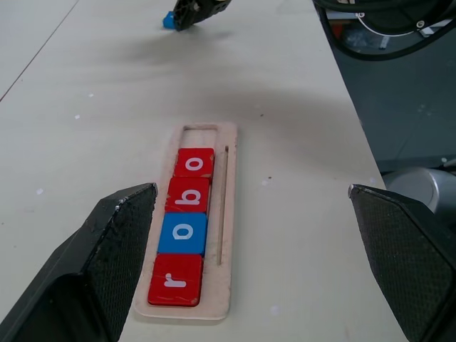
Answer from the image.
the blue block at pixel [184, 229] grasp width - 0.031 meters
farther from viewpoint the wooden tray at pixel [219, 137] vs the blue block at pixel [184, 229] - the wooden tray
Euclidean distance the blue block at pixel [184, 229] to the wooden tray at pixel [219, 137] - 0.095 meters
